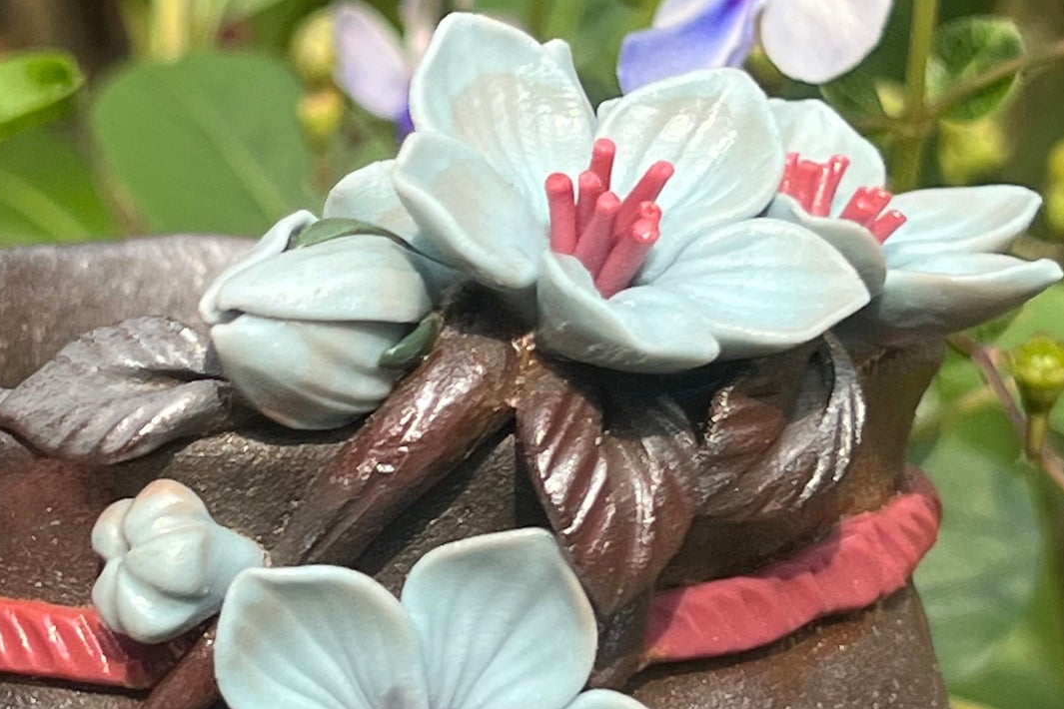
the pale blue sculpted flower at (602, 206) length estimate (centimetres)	4
